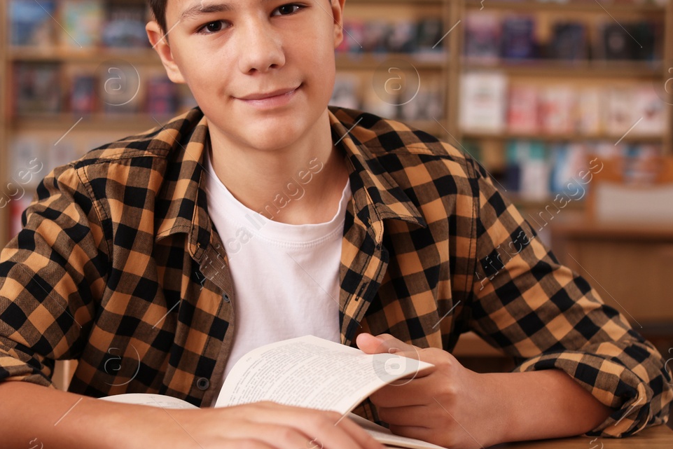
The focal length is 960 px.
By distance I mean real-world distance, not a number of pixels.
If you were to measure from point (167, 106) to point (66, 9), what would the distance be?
0.79 metres

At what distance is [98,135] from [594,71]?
9.55 ft

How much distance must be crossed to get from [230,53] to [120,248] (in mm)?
282

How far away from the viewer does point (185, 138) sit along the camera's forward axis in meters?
1.40

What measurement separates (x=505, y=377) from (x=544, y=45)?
489 cm

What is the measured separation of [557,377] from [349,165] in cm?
43

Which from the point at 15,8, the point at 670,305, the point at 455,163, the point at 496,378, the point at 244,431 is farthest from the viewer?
the point at 15,8

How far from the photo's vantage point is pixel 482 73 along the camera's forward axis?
5.60 metres

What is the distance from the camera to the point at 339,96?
5.56m

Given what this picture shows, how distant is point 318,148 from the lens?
4.45 ft

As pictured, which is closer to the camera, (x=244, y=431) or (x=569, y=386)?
(x=244, y=431)

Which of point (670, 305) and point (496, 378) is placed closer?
point (496, 378)

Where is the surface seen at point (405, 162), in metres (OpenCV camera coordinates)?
(0.10, -0.09, 1.39)

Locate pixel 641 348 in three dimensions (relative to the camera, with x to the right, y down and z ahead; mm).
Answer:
(376, 153, 1225)

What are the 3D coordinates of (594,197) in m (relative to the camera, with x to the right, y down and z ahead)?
(1.09, -0.12, 4.19)

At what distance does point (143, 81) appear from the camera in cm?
553

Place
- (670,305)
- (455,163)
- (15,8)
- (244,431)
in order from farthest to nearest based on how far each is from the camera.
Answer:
(15,8), (670,305), (455,163), (244,431)

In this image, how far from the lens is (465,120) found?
5571mm

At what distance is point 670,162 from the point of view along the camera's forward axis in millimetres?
4331

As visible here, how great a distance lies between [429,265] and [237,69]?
0.38 m

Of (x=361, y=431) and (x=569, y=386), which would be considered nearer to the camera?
(x=361, y=431)

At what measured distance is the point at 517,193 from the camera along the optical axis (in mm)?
5721

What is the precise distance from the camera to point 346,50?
5553 mm
